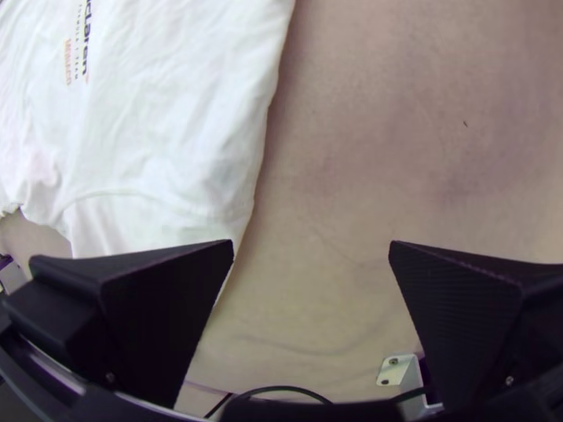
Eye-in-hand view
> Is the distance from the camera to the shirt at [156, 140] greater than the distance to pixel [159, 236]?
no
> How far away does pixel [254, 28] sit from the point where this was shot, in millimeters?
Approximately 109 millimeters.
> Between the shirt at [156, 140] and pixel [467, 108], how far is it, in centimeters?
Roughly 17.2 centimeters.
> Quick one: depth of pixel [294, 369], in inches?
That's 8.4 inches.
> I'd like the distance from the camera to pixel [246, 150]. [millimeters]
It's about 136 millimeters away.
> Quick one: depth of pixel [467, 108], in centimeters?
It's 10.3 centimeters away.
